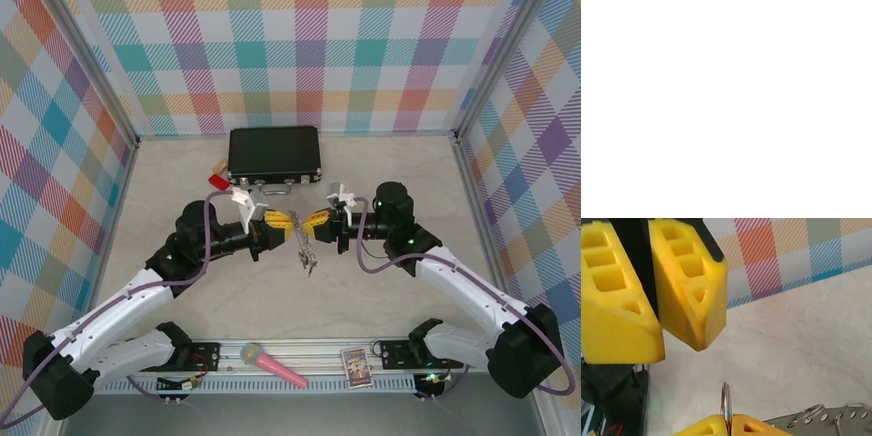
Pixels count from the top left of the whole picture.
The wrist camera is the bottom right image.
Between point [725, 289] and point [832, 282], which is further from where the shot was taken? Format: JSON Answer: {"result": "point [832, 282]"}
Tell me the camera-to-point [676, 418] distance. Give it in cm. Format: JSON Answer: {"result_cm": 46.8}
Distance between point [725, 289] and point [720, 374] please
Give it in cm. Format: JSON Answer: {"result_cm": 42.8}
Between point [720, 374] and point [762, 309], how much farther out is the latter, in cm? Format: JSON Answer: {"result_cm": 14.9}
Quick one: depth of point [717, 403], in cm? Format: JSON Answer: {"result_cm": 47.2}
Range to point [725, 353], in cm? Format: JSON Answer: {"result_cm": 57.7}
